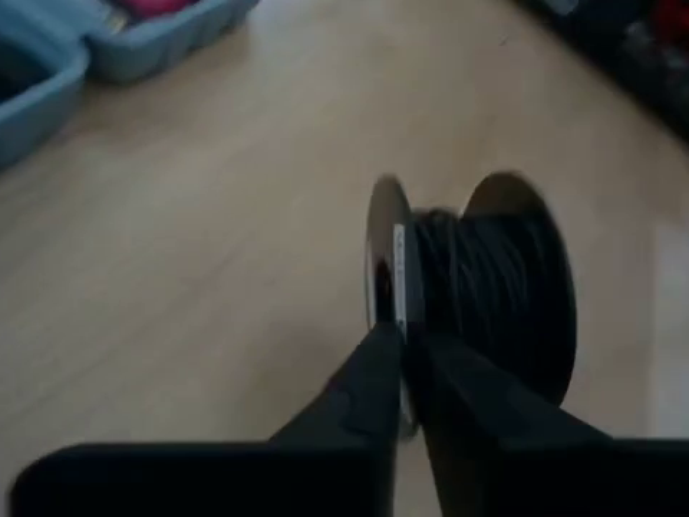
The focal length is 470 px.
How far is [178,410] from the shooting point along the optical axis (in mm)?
132

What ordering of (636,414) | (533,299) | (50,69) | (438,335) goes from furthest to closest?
1. (636,414)
2. (50,69)
3. (533,299)
4. (438,335)

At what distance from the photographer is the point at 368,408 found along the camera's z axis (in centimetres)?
6.5

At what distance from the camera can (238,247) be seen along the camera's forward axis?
17.0 centimetres

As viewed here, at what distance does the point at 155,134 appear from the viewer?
182mm

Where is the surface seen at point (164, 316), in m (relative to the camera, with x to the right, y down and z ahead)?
(-0.055, 0.018, 0.145)

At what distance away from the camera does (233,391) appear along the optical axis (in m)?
0.141

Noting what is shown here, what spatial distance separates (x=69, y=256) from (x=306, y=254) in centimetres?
7.8

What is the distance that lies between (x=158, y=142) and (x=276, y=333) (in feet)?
0.286

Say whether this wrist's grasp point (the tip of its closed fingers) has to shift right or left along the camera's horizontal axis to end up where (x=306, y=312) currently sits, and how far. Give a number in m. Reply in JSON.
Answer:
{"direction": "left", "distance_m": 0.028}

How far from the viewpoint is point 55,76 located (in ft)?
0.474

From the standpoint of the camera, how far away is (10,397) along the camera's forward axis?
4.64 inches

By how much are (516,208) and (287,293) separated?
0.270ft

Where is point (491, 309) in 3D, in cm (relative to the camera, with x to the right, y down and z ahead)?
(3.8, 1.3, 11.7)

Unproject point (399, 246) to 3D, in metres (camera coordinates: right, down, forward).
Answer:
(0.014, -0.003, 0.113)

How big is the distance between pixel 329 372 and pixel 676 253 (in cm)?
29.3

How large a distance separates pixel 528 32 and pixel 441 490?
463 millimetres

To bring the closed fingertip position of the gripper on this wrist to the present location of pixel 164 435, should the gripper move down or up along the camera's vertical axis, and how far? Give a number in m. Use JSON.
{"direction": "down", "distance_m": 0.028}

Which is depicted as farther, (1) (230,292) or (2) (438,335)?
(1) (230,292)

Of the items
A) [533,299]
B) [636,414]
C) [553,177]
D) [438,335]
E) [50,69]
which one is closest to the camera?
[438,335]

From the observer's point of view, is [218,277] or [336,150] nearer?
[218,277]

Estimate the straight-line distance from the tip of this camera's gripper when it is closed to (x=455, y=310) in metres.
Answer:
0.015

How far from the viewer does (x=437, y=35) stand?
0.342 meters

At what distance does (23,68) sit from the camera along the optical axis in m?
0.148

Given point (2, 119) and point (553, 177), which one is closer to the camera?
point (2, 119)

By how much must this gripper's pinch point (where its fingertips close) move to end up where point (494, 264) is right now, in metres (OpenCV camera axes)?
(0.025, -0.018, 0.012)

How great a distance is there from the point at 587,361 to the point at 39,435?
0.710ft
